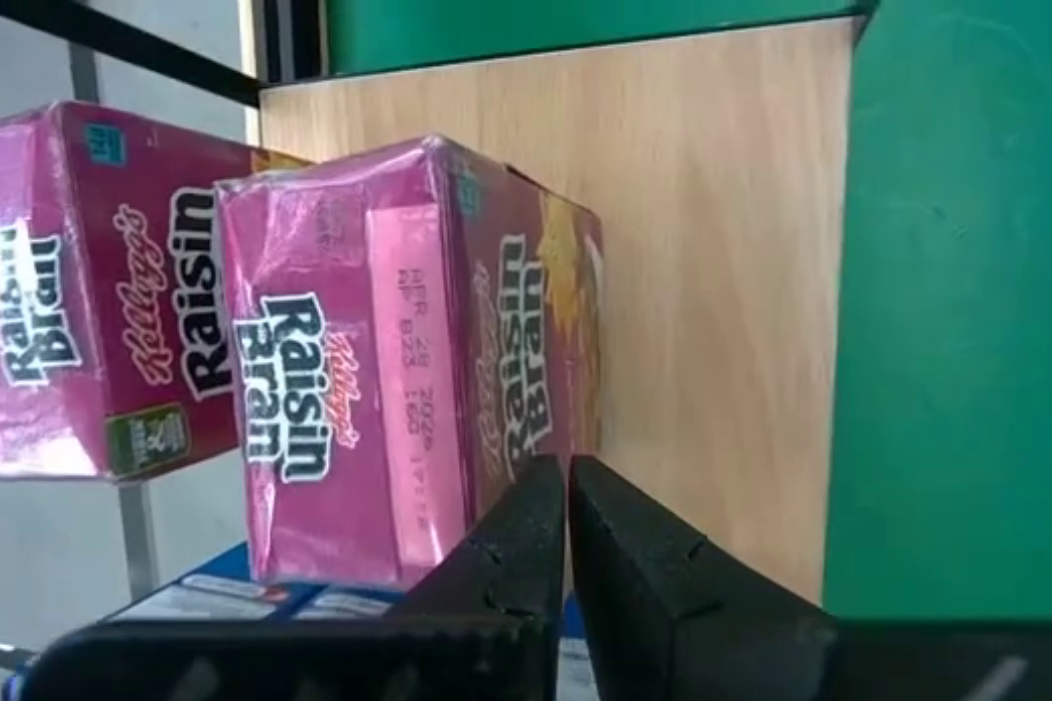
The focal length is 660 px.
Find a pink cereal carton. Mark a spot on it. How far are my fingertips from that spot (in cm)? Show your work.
Where the fingertips would meet: at (566, 483), depth: about 11.0 cm
Pink cereal carton: at (63, 190), depth: about 11.7 cm
Ahead = object depth - fingertip depth = 11.7 - 11.0 = 0.7 cm
Right of the fingertips: about -9.0 cm
Down from the fingertips: about -5.1 cm
Total distance = sqrt(ahead^2 + right^2 + down^2) = sqrt(0.7^2 + (-9.0)^2 + (-5.1)^2) = 10.4 cm
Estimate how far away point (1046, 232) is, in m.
0.20
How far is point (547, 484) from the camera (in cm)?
9.2
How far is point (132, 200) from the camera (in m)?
0.13
